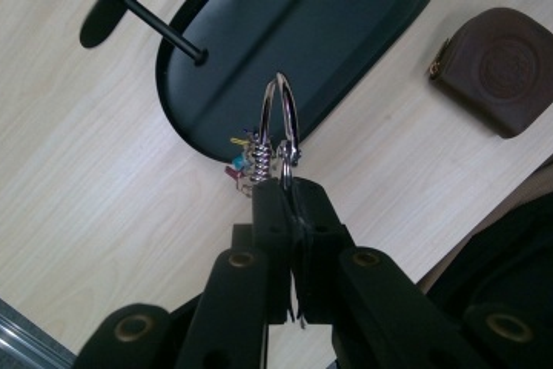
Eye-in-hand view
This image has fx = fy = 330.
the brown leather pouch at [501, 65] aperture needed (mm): 109
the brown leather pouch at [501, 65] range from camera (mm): 295
